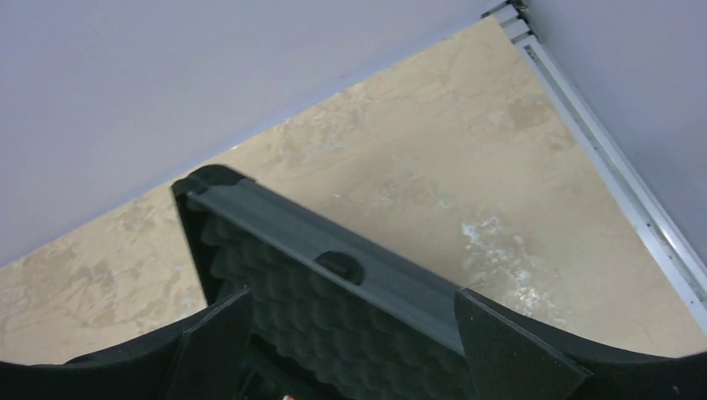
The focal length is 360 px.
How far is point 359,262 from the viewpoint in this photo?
235mm

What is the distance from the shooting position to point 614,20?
360mm

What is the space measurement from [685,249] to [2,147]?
2.489ft

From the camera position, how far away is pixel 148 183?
563mm

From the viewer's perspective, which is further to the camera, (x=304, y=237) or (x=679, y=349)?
(x=679, y=349)

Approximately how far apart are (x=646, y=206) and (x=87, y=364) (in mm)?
491

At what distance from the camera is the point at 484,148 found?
443 millimetres

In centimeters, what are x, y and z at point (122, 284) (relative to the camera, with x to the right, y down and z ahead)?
(-35.6, 12.0, 53.8)

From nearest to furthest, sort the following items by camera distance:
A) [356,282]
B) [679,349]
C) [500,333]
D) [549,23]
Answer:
[500,333] < [356,282] < [679,349] < [549,23]

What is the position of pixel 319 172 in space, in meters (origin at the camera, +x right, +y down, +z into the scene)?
(-0.055, -0.044, 0.495)

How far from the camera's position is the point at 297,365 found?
14.50 inches

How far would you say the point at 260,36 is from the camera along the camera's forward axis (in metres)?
0.406

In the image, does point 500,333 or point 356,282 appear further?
point 356,282

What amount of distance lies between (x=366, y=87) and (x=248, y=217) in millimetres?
317

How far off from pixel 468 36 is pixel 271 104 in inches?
11.27

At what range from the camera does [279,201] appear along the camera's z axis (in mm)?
278

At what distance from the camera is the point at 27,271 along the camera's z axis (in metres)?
0.598
